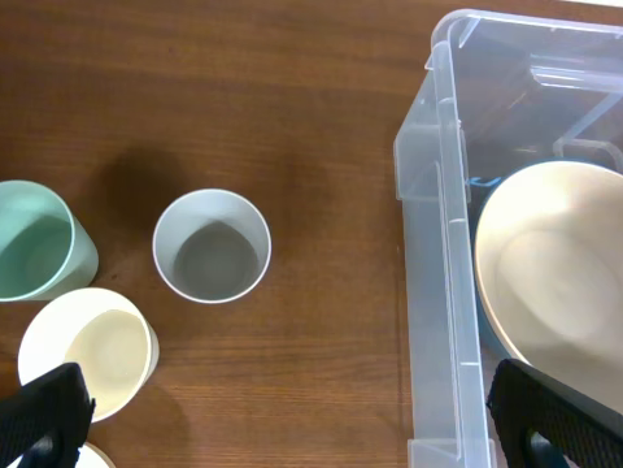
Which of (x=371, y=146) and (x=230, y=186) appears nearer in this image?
(x=230, y=186)

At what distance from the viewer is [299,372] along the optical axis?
341 millimetres

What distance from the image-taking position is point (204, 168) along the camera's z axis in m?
0.378

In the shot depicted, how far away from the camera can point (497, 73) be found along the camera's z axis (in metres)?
0.339

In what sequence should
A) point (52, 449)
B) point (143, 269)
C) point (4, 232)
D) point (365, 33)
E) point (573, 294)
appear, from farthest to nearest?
1. point (365, 33)
2. point (573, 294)
3. point (143, 269)
4. point (4, 232)
5. point (52, 449)

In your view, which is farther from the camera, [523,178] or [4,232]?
[523,178]

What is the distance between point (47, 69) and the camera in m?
0.383

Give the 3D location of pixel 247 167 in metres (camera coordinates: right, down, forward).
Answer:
(-0.059, -0.061, 0.384)

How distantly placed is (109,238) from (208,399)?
0.156 m

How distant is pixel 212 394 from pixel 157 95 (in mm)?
273

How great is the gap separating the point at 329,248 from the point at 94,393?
8.42 inches

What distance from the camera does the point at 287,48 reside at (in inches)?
16.79

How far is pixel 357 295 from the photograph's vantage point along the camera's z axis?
0.366m

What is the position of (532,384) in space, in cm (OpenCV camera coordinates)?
(4.3, 2.9, 8.2)

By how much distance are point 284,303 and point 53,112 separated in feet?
0.891

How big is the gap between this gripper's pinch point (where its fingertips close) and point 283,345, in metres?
0.257

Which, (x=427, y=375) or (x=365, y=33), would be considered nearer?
(x=427, y=375)

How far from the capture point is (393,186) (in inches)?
15.75

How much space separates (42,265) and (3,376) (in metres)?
0.087

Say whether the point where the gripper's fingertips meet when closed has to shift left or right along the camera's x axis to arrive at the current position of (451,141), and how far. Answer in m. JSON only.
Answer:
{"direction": "right", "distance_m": 0.092}

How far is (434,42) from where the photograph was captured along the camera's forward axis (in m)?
0.289

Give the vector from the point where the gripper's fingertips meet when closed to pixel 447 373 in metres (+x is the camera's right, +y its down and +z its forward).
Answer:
(0.087, 0.051, 0.163)

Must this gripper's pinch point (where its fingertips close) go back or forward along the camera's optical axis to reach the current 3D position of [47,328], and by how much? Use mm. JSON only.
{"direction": "forward", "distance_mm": 161}

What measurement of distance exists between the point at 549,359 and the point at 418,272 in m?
0.124

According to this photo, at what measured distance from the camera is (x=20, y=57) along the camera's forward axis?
38.2 cm

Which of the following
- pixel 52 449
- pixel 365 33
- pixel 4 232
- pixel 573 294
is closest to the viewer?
pixel 52 449

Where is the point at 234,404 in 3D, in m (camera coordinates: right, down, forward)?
(-0.061, 0.134, 0.327)
